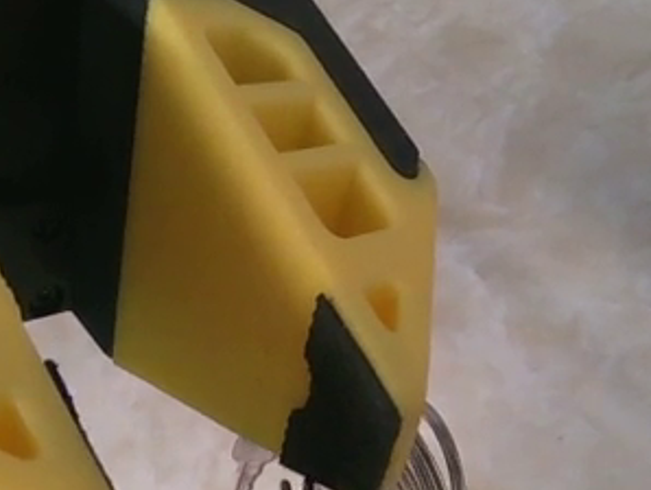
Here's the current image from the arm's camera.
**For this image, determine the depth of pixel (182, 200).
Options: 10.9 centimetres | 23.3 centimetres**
10.9 centimetres

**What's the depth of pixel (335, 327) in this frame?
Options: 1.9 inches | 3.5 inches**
3.5 inches

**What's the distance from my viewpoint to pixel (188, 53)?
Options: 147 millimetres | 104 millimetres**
104 millimetres

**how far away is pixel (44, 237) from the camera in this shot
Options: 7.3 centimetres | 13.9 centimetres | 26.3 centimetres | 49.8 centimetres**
13.9 centimetres

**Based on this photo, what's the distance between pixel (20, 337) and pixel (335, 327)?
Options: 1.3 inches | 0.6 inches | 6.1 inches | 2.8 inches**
1.3 inches

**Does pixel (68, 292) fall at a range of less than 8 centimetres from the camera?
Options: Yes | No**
No

